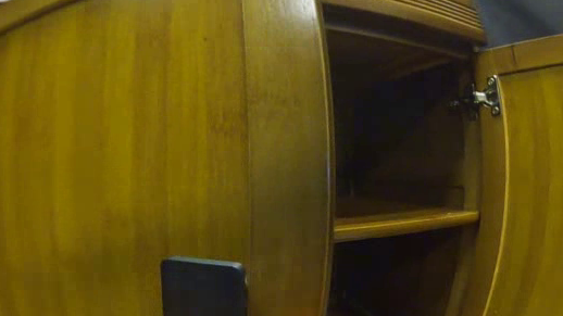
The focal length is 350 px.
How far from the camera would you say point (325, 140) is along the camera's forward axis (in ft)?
0.488

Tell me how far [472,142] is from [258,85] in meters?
0.354

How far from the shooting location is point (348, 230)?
328 mm

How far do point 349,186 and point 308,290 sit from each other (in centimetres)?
57.9

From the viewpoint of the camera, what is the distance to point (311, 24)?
14.9 cm

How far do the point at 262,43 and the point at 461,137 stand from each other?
1.193 ft

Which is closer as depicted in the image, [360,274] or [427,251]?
[427,251]

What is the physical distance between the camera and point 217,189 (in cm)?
15.6

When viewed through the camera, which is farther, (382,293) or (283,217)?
(382,293)

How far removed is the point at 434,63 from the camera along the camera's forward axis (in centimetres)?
39.9

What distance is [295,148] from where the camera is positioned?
0.490 feet

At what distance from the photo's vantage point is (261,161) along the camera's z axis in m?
0.151

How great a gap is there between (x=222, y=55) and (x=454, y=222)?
0.339m

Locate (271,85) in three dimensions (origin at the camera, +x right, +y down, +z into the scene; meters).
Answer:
(-0.004, -0.037, 0.152)

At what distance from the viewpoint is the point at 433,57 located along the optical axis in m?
0.381

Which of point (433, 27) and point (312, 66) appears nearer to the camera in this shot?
point (312, 66)

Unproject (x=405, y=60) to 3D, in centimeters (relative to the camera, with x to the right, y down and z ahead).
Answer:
(16.1, -13.7, 40.3)
